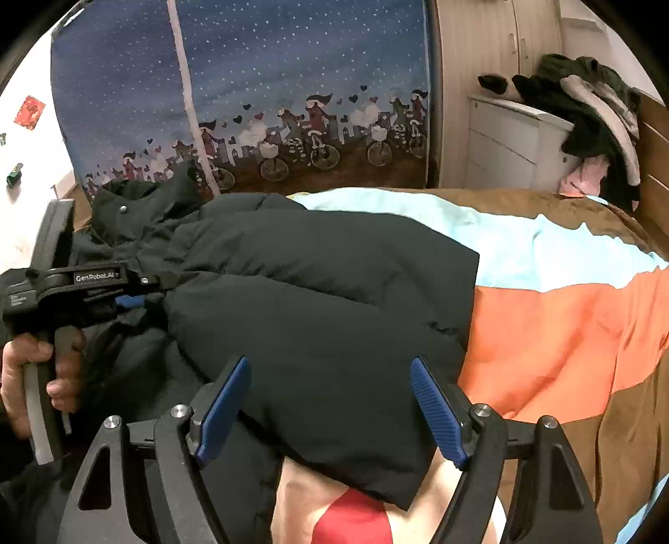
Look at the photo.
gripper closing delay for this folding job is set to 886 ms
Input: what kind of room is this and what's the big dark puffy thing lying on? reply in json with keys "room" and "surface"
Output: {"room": "bedroom", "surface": "bed with a colorful cover"}
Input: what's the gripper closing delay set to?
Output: the gripper closing delay is set to 886 ms.
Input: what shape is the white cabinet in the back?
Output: it's boxy, with flat rectangular sides.
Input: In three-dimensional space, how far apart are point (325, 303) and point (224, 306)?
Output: The vector from point (325, 303) to point (224, 306) has a length of 72 mm.
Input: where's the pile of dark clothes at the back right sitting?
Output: on the white cabinet
